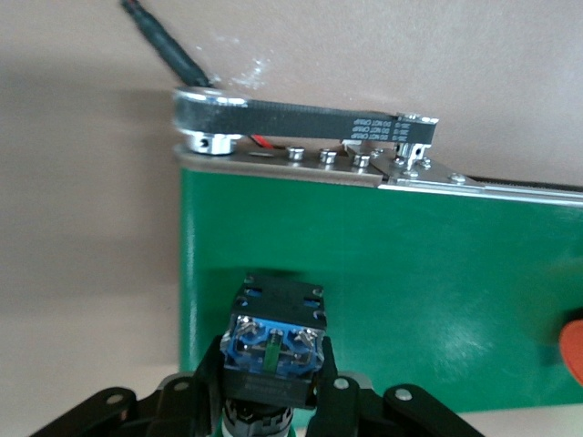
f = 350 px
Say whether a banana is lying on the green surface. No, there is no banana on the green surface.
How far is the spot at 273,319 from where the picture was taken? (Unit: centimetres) about 12.8 centimeters
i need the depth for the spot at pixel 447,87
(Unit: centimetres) about 20.3 centimeters
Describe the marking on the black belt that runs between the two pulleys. It has small white printed lettering near its right end.
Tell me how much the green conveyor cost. The photo can't show its price.
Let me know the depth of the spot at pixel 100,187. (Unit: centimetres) about 19.2 centimeters
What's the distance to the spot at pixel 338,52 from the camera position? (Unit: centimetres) about 18.4 centimeters
